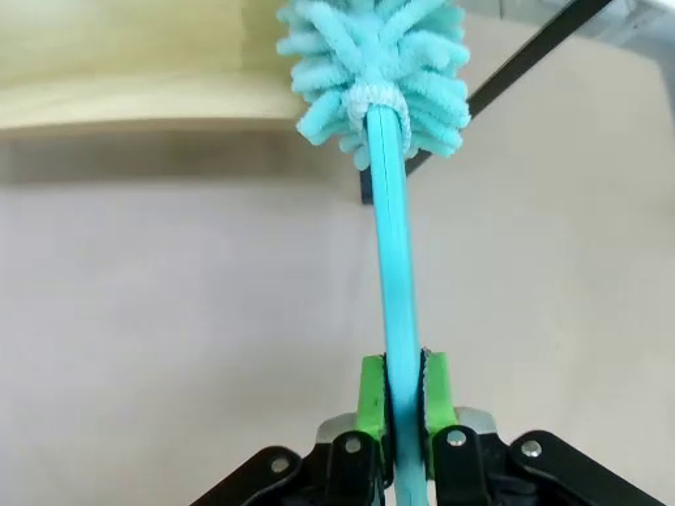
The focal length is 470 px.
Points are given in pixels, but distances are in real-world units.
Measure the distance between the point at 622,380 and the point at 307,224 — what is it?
353 millimetres

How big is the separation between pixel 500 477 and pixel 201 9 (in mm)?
234

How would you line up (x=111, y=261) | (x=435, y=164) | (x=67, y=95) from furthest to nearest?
(x=435, y=164), (x=111, y=261), (x=67, y=95)

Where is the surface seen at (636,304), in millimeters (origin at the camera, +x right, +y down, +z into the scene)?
(313, 56, 428)

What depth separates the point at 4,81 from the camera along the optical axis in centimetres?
18.6

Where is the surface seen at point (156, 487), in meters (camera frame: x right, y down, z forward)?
(-0.145, 0.183, 0.324)

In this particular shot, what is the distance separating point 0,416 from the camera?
30.4 centimetres

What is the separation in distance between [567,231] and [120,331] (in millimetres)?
403

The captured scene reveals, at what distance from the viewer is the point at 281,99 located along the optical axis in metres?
0.21

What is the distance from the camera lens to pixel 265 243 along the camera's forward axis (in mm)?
364

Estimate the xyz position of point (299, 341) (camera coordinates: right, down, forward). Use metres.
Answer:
(-0.029, 0.068, 0.360)

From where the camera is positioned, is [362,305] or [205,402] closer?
[205,402]

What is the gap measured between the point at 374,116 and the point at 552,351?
35.0cm

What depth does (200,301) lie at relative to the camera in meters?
0.35

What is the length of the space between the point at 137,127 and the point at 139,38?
0.147 feet

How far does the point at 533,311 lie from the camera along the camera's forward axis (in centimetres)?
40.1

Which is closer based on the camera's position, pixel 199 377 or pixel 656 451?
pixel 199 377

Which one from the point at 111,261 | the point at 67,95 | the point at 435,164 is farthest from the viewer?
the point at 435,164

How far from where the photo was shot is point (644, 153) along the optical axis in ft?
1.49

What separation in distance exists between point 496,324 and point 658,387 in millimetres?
234

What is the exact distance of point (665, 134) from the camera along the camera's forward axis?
0.47 meters

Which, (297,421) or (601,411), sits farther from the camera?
(601,411)

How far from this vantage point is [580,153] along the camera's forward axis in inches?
17.08
